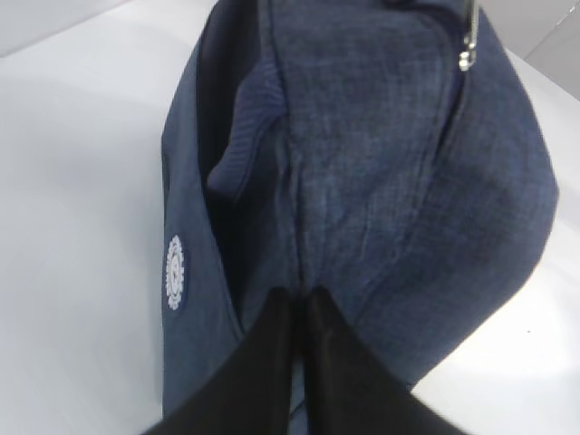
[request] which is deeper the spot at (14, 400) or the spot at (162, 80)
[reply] The spot at (162, 80)
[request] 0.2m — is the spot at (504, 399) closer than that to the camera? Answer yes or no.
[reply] No
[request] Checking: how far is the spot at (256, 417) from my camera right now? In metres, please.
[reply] Approximately 0.065m
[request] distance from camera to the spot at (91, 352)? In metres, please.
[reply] Approximately 0.246m
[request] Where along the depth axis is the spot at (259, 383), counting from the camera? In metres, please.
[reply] Approximately 0.075m
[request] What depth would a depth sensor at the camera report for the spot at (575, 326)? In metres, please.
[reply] Approximately 0.385m
